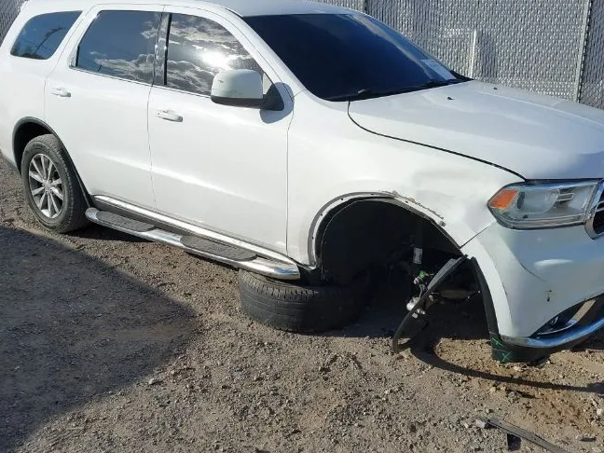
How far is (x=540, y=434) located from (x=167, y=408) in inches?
71.1

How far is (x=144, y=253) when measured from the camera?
211 inches

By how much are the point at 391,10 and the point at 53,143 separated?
197 inches

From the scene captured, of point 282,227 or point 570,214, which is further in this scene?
point 282,227

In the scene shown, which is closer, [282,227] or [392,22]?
[282,227]

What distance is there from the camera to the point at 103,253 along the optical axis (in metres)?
5.36

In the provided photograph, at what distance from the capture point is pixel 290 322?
4.00m

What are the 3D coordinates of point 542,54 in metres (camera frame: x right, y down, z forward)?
(3.07, -2.20, 8.29)

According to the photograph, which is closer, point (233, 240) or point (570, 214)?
point (570, 214)

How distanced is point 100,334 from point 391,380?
1791 mm

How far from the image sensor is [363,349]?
3.90m

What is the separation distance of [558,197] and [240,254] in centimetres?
192

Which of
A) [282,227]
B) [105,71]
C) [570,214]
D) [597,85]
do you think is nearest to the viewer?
[570,214]

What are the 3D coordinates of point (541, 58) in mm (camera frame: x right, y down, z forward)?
(3060, -2152, 8309)

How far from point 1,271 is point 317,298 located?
2.59 m

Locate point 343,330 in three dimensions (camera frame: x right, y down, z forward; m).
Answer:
(0.26, 0.64, 4.12)

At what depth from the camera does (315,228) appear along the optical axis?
12.0 feet

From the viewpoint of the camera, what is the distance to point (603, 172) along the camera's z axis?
3.10m

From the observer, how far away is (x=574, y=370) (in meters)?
3.65

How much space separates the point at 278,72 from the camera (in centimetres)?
387

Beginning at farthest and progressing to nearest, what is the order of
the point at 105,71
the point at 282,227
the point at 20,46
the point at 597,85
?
the point at 597,85 > the point at 20,46 > the point at 105,71 > the point at 282,227

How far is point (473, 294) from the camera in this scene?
347 centimetres

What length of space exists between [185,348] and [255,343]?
0.41 metres
